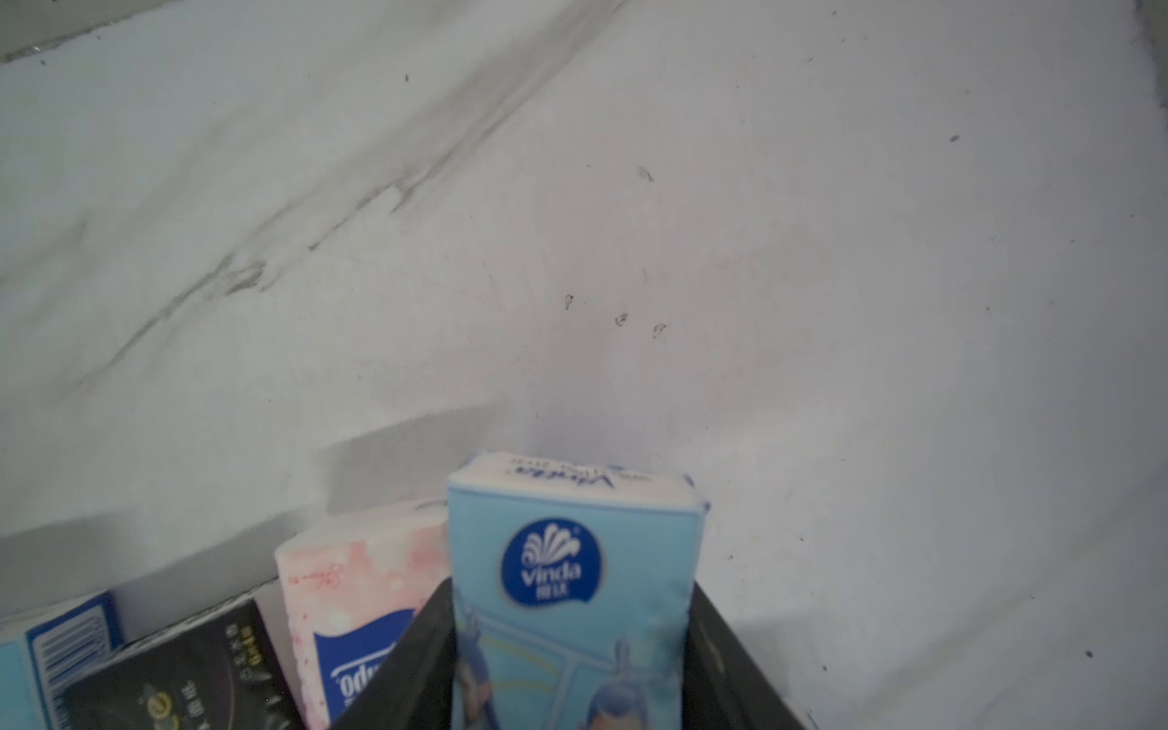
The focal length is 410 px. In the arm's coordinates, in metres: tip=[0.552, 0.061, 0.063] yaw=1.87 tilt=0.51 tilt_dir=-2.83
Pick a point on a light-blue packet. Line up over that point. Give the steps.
Light-blue packet: pixel (569, 569)
Going straight down, the gripper lands at: (571, 598)
Error right in the picture ~ 0.000 m
Error up in the picture ~ 0.016 m
Picture right, in the arm's axes = (cos(yaw), sin(yaw)) = (cos(1.87), sin(1.87)) = (-0.295, 0.956)
Picture up, in the arm's axes = (-sin(yaw), cos(yaw)) = (-0.956, -0.295)
Move = error right * picture right + error up * picture up = 0.000 * (-0.295, 0.956) + 0.016 * (-0.956, -0.295) = (-0.015, -0.005) m
Target = tip + move = (0.552, 0.061) + (-0.015, -0.005) = (0.537, 0.056) m
Distance to move = sqrt((-0.015)**2 + (-0.005)**2) = 0.016 m
Already lined up (within 0.02 m)? 0.016 < 0.02, so yes
